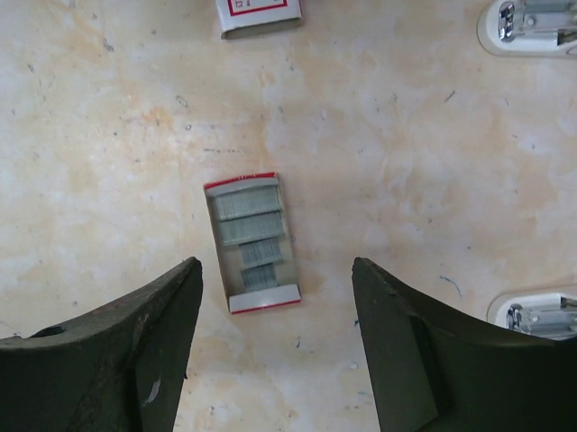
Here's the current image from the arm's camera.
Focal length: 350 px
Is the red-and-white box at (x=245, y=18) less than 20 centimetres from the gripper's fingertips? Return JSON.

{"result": true}

